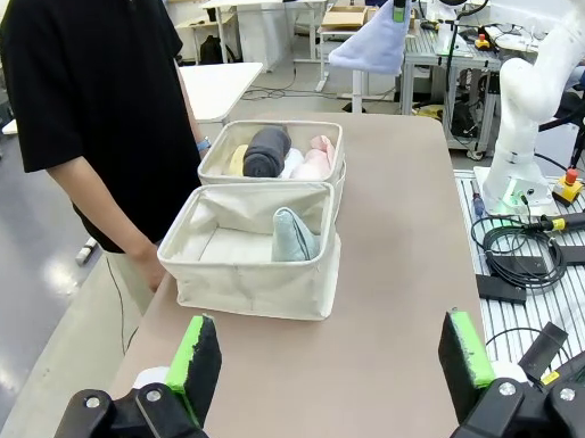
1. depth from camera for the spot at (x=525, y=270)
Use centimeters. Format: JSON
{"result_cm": 87.8}
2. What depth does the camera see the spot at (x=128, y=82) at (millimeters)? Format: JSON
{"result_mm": 728}
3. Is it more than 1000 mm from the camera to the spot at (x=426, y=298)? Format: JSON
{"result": false}
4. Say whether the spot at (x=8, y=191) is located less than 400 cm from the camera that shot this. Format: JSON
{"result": true}
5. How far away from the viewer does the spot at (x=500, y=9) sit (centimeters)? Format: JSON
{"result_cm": 238.2}
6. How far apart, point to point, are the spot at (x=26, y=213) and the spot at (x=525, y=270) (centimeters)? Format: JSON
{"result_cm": 298.7}
